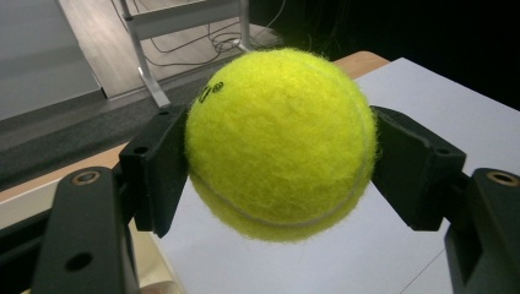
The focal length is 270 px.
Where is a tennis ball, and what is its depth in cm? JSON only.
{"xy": [280, 141], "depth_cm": 8.3}
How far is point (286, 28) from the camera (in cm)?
190.7
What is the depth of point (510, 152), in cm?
40.3
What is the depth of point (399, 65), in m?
0.585
